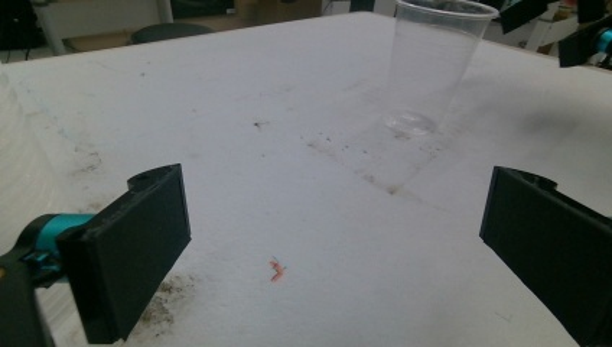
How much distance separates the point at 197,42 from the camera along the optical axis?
0.416m

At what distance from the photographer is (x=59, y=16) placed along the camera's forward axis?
138.2cm

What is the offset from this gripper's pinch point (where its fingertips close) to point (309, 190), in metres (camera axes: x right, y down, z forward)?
(-0.008, 0.003, 0.082)

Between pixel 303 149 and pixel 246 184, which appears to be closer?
pixel 246 184

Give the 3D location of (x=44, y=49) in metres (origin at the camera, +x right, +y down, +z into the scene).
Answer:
(-1.573, -0.741, 1.865)

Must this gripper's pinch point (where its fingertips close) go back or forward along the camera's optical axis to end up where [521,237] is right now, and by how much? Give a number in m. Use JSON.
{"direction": "back", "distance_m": 0.033}

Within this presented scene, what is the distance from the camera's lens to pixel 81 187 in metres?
0.180

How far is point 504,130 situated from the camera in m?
0.286

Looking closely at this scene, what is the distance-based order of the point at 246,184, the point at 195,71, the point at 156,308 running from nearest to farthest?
1. the point at 156,308
2. the point at 246,184
3. the point at 195,71

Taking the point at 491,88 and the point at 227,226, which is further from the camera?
the point at 491,88

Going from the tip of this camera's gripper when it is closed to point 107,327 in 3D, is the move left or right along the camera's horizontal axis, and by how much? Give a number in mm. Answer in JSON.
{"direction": "left", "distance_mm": 46}

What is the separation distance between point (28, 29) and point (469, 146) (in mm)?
2448

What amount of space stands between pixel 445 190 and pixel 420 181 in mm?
16

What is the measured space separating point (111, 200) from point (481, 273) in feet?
0.655

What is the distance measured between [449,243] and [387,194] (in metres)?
0.046

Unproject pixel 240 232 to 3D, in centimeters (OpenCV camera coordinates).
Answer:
(-3.4, 3.0, 16.3)

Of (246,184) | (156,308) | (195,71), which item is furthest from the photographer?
(195,71)

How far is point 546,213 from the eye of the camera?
0.073 m

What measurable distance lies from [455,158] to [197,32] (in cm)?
117.4

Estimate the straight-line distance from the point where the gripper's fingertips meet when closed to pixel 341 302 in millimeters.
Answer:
54

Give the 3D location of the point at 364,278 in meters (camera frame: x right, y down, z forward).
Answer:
(0.027, 0.049, 0.147)

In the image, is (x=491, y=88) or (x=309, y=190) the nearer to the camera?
(x=309, y=190)

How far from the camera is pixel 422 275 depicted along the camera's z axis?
0.152m

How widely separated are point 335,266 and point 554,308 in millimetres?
92

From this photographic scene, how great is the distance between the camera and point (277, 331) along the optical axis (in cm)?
12.4

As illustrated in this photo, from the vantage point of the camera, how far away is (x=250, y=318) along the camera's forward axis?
0.127 m

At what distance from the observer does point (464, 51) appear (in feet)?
0.727
